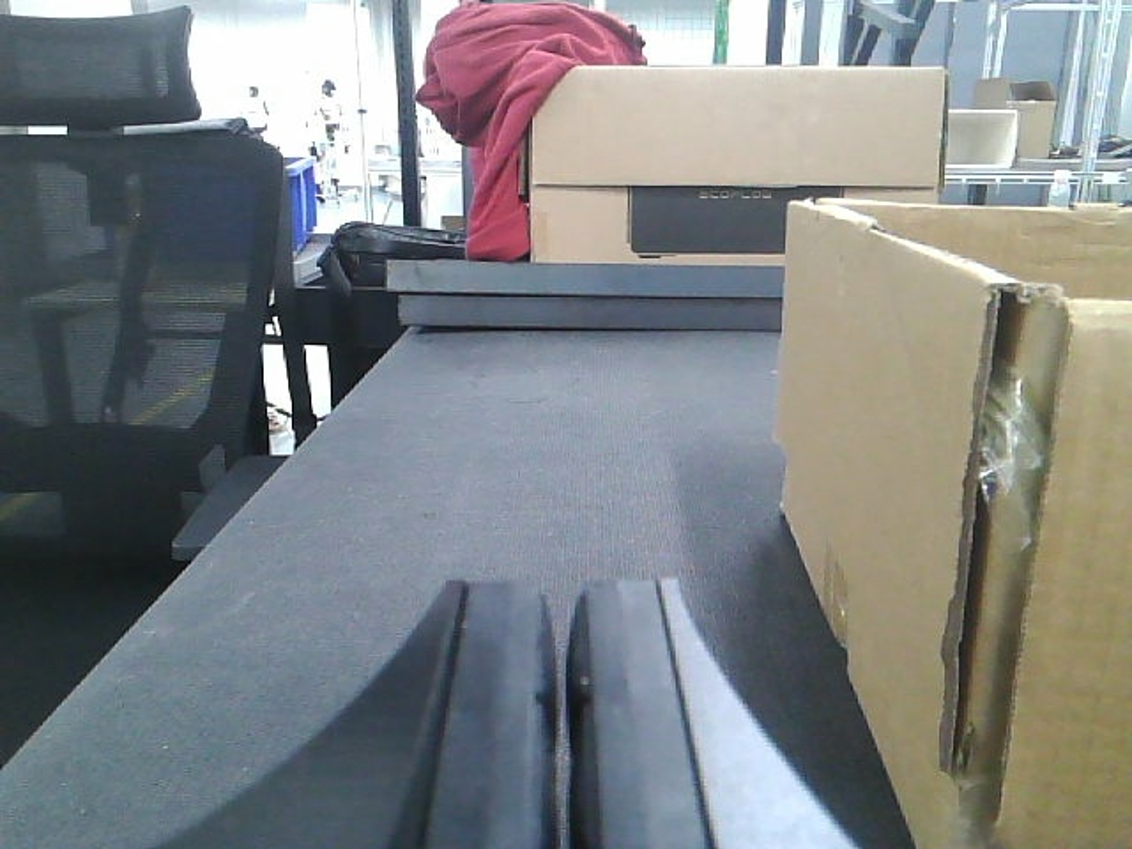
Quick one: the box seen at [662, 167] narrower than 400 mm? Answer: Yes
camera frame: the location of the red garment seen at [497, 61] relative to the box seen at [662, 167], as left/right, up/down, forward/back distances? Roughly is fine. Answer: 176 mm left, 118 mm up, 15 mm forward
